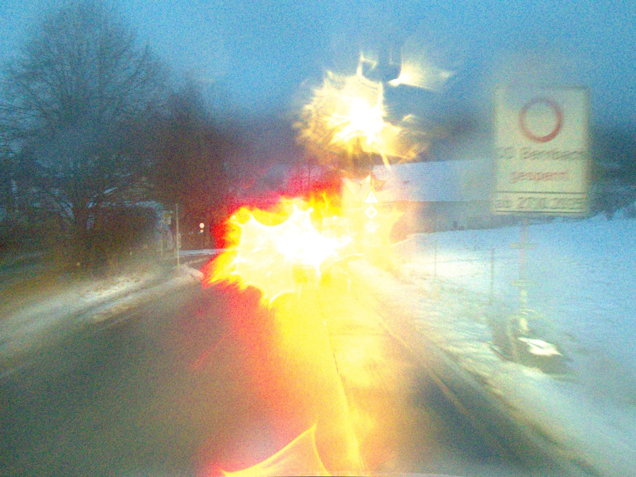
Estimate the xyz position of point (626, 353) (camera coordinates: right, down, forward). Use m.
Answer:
(4.42, 1.57, 9.22)

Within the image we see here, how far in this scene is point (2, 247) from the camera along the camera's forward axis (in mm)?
14711

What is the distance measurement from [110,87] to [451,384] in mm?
22873

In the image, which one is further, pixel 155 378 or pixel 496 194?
pixel 496 194

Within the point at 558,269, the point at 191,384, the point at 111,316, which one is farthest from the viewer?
the point at 558,269

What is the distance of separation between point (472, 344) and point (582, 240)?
83.7ft

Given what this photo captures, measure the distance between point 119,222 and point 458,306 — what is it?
16.0 metres

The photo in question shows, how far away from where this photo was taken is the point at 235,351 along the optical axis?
8500mm

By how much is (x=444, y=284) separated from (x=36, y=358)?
12.5 m

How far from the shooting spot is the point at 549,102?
8247 millimetres

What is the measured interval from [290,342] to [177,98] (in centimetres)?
2220

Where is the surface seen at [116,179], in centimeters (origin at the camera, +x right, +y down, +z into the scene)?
(-921, -256, 2928)

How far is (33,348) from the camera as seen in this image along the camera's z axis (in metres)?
9.47

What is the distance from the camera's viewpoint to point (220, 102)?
59452 millimetres

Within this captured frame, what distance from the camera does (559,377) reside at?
293 inches

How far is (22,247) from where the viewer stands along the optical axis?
48.5ft

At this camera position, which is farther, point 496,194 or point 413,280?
point 413,280

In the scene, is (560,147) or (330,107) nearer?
(560,147)

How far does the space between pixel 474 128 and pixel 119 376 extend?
525 cm

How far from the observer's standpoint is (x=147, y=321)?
12.3m

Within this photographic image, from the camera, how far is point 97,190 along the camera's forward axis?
29.1m

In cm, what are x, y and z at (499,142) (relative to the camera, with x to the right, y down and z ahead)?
(233, -118, 824)

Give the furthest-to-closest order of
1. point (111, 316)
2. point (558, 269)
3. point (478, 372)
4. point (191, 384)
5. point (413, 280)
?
point (558, 269) → point (413, 280) → point (111, 316) → point (478, 372) → point (191, 384)
